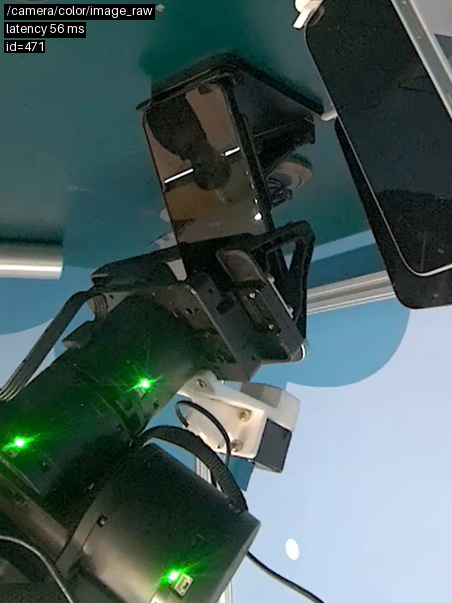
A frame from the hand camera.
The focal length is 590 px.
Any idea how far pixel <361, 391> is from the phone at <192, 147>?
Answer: 0.557 m.
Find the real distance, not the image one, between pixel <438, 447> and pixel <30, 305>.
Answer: 0.581 m.
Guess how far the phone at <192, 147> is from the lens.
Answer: 0.364 m.
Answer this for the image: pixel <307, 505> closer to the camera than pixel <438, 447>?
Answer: No.
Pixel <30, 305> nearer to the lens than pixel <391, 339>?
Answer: No.
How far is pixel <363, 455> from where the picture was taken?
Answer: 0.838 m.
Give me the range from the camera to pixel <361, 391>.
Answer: 0.842 m.
